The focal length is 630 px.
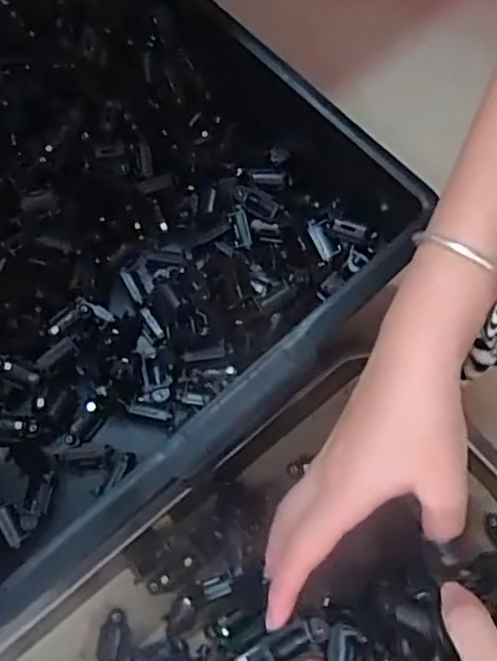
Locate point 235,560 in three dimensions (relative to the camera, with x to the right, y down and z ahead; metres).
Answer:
(-0.009, 0.142, 0.401)

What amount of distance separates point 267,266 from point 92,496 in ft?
0.612

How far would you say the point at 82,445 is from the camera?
1.359ft

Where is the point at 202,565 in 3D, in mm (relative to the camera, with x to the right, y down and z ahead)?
(-29, 143, 396)

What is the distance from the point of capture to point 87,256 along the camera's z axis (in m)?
0.446

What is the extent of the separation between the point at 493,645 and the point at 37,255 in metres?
0.354

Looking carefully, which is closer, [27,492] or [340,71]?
[27,492]

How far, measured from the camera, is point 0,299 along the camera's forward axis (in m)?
0.427

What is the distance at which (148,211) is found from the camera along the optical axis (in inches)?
18.44

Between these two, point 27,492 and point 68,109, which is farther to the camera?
point 68,109

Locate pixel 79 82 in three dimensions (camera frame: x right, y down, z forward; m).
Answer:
(-0.121, -0.180, 0.441)

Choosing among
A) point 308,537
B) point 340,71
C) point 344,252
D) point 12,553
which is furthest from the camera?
point 340,71

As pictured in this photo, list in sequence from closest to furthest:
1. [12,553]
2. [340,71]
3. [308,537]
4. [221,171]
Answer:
[308,537]
[12,553]
[221,171]
[340,71]

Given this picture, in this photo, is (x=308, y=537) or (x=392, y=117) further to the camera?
(x=392, y=117)

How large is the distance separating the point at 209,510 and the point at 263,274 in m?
0.156

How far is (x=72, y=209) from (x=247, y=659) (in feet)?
1.029

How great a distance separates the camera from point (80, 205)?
453 mm

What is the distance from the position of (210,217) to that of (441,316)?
8.50 inches

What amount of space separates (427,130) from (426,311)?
34.9cm

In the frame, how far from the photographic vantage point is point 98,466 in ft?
1.333

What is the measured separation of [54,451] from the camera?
0.410 meters

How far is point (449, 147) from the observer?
58.4cm

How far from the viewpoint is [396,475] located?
290 mm
